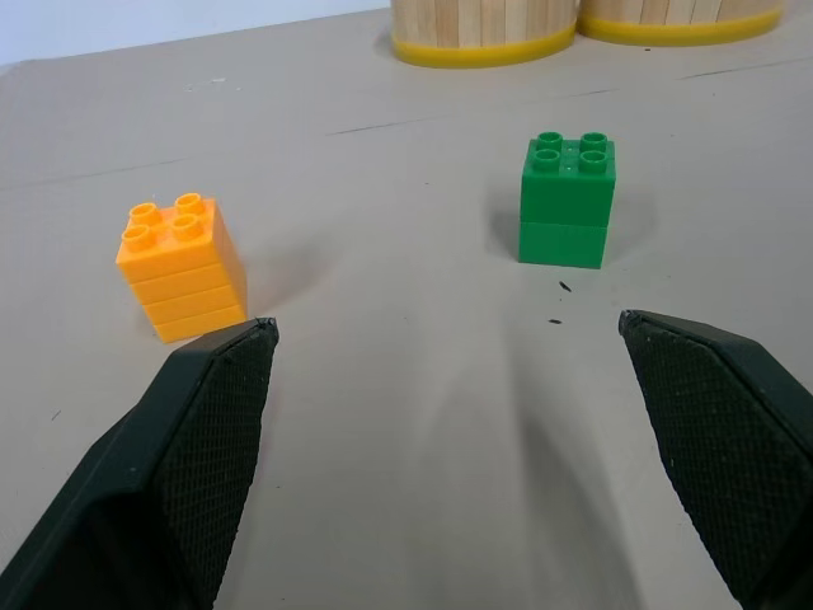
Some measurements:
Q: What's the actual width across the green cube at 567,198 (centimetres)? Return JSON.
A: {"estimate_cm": 3}
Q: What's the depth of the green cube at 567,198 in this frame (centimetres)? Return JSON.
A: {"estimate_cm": 17}
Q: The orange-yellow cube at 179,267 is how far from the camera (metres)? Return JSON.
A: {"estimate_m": 0.16}
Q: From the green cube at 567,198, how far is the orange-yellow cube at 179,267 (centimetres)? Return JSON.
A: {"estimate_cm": 13}
